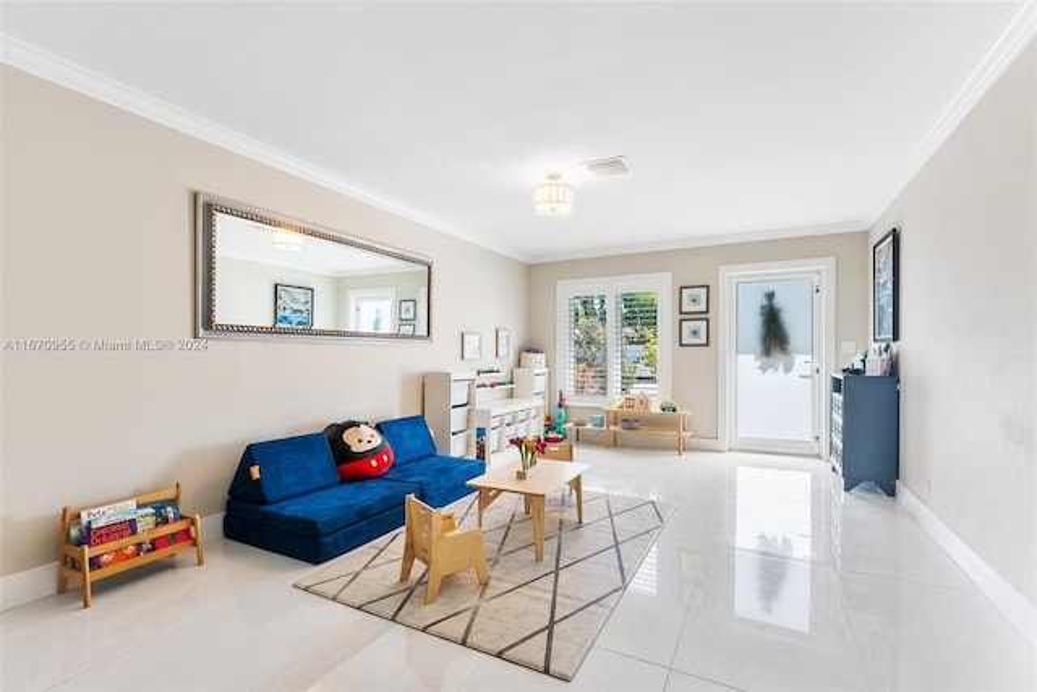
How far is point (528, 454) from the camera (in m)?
3.410
